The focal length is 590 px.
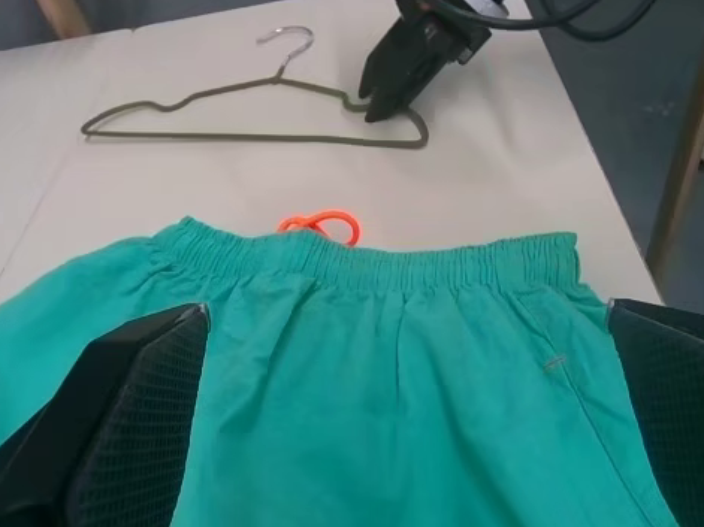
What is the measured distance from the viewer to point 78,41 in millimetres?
625

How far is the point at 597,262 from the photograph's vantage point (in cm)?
29.1

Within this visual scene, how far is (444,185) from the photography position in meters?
0.354

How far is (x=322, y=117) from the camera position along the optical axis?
0.430 metres

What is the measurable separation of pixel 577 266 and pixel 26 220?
363mm

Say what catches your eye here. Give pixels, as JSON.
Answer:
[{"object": "thin dark green wire hanger", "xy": [259, 117]}, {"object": "orange-red drawstring", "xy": [320, 224]}]

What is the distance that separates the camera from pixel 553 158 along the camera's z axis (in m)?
0.350

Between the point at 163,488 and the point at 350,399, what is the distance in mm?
177

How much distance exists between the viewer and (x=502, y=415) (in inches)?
9.16

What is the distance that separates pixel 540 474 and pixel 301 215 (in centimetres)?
20.4

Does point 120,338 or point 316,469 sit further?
point 316,469

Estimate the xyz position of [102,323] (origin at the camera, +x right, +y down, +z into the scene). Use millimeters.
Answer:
(-129, 31, 308)

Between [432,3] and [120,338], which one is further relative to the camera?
[432,3]

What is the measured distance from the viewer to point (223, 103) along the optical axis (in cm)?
47.0

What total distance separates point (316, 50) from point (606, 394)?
1.253 feet

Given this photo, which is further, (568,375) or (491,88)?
(491,88)

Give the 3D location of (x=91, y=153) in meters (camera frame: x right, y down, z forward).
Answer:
(-0.201, -0.086, 0.458)

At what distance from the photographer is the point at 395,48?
0.365 m
